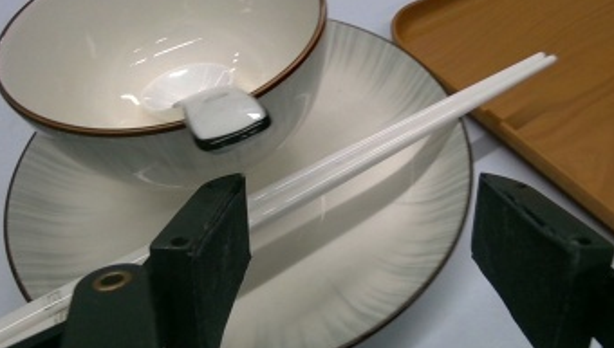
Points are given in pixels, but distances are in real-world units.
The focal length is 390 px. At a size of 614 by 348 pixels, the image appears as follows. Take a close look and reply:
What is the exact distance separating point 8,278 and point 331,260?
13.3 centimetres

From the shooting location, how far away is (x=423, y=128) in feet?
0.49

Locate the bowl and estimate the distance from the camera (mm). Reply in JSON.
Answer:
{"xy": [118, 44], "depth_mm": 171}

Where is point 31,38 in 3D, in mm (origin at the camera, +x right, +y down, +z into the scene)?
(-100, -49, 146)

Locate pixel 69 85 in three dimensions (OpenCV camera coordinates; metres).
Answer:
(-0.090, -0.034, 0.152)

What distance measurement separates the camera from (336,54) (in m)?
0.21

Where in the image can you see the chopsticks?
(407, 128)

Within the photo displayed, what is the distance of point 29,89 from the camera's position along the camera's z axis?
13.4cm

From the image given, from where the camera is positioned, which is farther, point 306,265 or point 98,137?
point 306,265

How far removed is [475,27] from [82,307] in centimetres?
25.1

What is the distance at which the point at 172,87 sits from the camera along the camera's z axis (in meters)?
0.18

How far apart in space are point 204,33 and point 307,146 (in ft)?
0.24

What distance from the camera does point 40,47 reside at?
148mm

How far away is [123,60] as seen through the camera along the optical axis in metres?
0.17

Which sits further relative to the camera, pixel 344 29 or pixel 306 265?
pixel 344 29

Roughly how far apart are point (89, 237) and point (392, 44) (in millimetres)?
159

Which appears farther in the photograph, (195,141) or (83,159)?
(83,159)

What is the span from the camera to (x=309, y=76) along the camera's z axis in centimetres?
13.1

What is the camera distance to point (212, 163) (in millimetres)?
123
